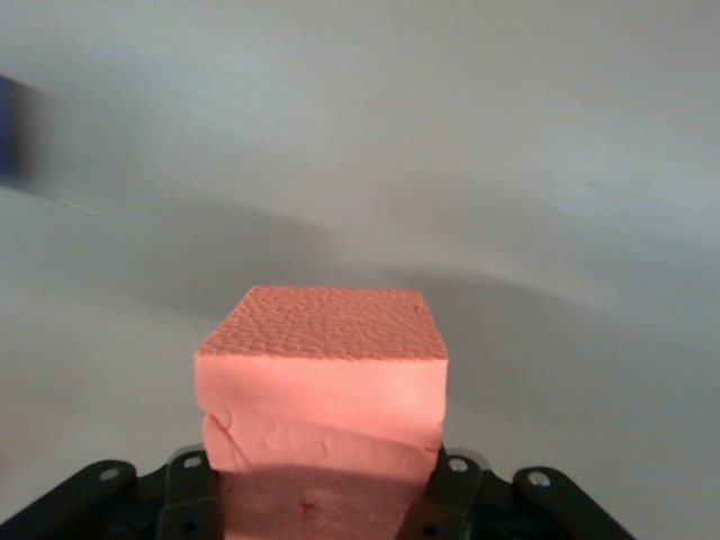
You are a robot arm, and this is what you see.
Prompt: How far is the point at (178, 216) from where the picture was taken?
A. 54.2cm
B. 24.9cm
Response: B.

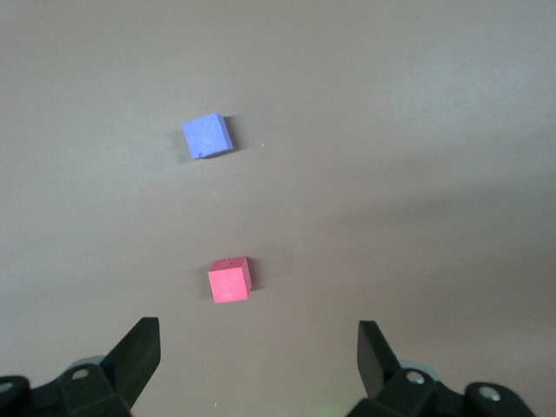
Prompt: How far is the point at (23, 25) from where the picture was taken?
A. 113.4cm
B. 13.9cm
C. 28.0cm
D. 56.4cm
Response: D.

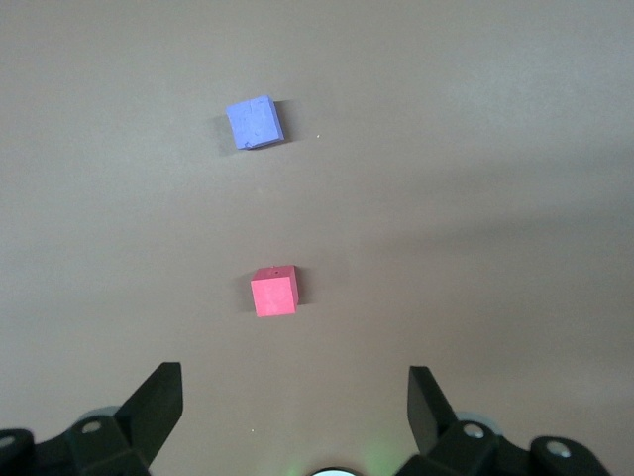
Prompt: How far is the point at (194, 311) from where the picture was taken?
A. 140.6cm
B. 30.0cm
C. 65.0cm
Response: C.

